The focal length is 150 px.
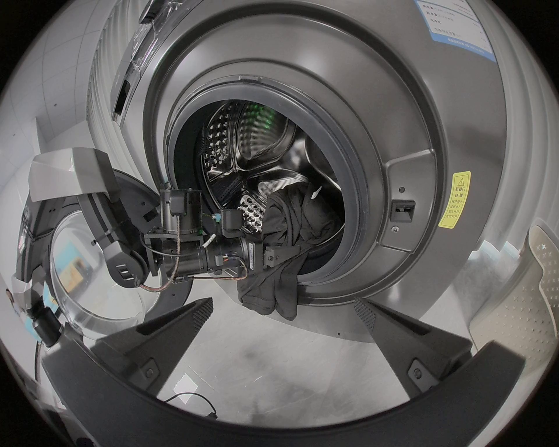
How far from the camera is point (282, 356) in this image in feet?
1.291

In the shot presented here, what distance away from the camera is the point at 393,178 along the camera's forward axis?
0.105 meters

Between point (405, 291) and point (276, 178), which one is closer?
point (405, 291)

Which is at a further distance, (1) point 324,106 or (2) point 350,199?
(2) point 350,199

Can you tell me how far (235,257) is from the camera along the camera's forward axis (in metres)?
0.226

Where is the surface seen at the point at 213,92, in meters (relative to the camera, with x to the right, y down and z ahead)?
(-0.065, -0.129, 0.112)

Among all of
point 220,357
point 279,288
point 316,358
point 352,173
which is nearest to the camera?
point 352,173

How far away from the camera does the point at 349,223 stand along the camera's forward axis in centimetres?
15.0

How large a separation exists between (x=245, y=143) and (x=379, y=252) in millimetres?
482

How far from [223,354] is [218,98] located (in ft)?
2.285

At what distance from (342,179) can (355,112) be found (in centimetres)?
5.6

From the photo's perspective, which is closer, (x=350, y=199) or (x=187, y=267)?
(x=350, y=199)

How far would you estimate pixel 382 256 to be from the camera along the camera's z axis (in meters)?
0.153

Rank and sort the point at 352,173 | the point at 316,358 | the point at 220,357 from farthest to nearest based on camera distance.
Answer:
1. the point at 220,357
2. the point at 316,358
3. the point at 352,173

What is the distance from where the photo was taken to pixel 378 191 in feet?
0.385

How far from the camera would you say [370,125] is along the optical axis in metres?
0.090

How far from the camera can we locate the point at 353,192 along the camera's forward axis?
127 mm

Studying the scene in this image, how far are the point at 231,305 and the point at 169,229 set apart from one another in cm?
58.0

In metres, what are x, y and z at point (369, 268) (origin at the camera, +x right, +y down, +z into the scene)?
(0.116, 0.058, 0.173)

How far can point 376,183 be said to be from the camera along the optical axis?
0.114m

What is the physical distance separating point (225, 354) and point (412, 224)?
2.159ft

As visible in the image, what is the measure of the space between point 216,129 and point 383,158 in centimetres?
46.5

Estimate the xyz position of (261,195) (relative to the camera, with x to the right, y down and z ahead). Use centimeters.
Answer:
(-6.4, -10.2, 54.3)
